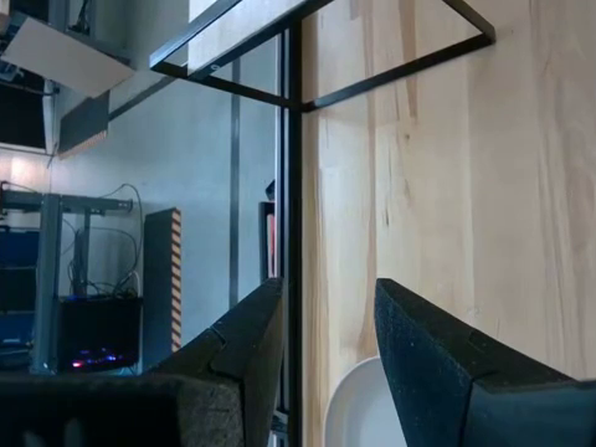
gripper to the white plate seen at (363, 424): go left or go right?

Right.

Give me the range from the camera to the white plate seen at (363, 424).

36.7 centimetres.

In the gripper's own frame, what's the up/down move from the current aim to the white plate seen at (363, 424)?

Down 24.0 centimetres.

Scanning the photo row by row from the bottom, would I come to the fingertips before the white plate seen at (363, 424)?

No.

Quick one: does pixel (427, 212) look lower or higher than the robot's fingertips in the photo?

Higher.

